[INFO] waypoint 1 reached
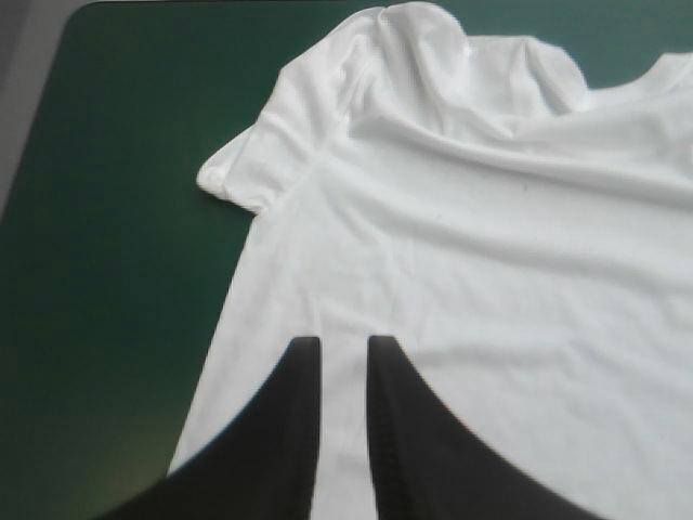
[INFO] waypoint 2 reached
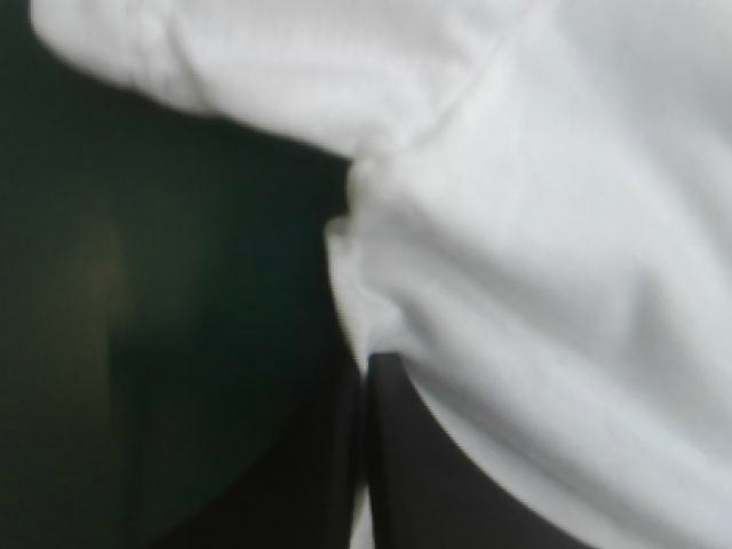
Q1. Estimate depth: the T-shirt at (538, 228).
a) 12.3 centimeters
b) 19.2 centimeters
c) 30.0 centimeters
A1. a)

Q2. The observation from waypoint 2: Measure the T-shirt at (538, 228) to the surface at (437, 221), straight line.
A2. 2.3 centimeters

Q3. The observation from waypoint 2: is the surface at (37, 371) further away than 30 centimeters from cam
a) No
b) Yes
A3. a)

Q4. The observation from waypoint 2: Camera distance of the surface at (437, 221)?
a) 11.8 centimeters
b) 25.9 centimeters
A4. a)

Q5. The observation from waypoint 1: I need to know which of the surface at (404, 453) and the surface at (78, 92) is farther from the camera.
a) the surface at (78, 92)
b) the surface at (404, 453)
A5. a)

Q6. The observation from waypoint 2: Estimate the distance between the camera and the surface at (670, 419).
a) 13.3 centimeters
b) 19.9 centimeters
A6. a)

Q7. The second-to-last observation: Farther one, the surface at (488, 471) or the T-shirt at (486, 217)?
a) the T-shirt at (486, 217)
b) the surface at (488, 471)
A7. a)

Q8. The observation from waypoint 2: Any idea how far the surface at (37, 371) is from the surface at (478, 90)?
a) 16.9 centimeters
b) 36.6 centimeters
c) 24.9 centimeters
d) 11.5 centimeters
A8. d)

